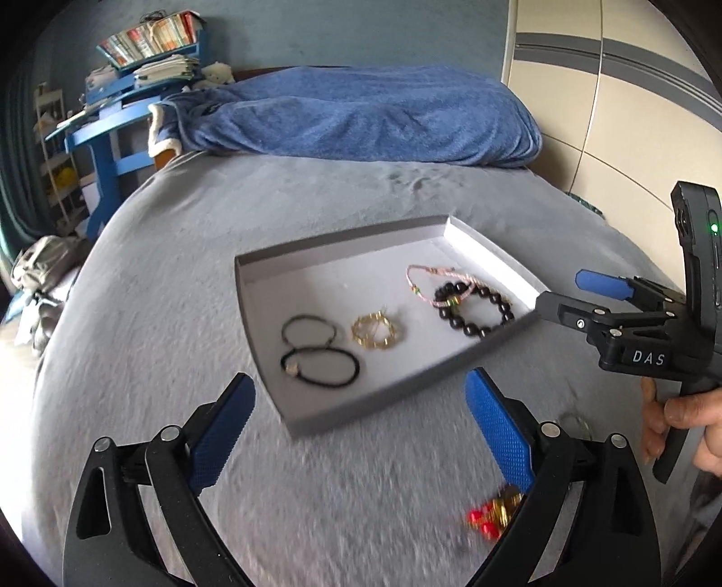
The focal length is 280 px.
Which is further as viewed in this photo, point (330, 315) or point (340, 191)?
point (340, 191)

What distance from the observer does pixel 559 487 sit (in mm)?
42

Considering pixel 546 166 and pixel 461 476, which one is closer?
pixel 461 476

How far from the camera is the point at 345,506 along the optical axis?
0.137m

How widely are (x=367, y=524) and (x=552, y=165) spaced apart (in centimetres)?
181.9

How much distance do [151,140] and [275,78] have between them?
0.545 meters

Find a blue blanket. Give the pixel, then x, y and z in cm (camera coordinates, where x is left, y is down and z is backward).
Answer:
(361,118), at (-0.1, -55.6, -72.9)

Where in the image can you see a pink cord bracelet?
(422,276)

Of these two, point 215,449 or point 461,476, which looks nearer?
point 215,449

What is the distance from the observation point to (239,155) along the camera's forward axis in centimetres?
70.6

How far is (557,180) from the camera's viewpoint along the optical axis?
121.4 centimetres

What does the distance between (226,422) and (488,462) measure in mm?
175

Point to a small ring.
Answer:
(573, 425)

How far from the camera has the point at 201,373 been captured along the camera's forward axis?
19.7cm

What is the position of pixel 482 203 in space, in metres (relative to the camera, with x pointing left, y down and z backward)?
(-0.259, -0.203, -0.529)

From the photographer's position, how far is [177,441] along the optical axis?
0.061 metres

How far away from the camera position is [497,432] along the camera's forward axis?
0.257ft

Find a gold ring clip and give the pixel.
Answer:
[377,332]

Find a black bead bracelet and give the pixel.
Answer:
[474,309]

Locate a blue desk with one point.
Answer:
(106, 128)

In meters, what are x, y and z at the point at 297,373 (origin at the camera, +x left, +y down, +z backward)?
(0.049, 0.058, -0.204)

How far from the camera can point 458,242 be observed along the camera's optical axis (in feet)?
1.206

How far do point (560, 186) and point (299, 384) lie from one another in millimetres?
1721
